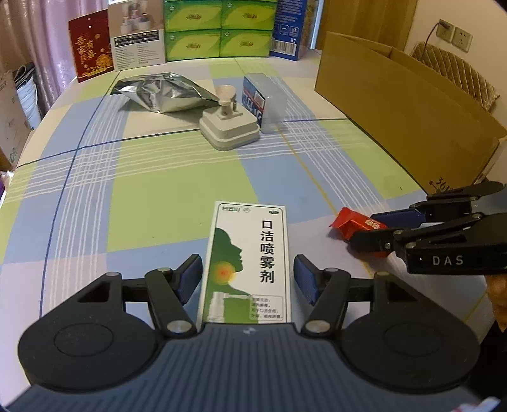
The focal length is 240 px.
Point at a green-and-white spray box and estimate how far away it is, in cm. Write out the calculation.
Pixel: (249, 263)
Opposite edges: (204, 265), (289, 263)
Size in the image = sqrt((289 - 204)**2 + (265 - 263)**2) = 85 px
True size ~ 4.9 cm
Distance from the camera = focal length * true size / size in the image = 240 * 4.9 / 85 = 13.8 cm
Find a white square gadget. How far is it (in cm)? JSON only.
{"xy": [229, 126], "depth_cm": 26.9}
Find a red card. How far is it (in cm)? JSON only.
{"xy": [92, 44], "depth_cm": 36.5}
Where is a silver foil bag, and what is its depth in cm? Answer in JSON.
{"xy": [161, 92], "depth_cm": 29.8}
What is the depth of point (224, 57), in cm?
51.8
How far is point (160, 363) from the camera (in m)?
0.046
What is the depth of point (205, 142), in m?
0.287
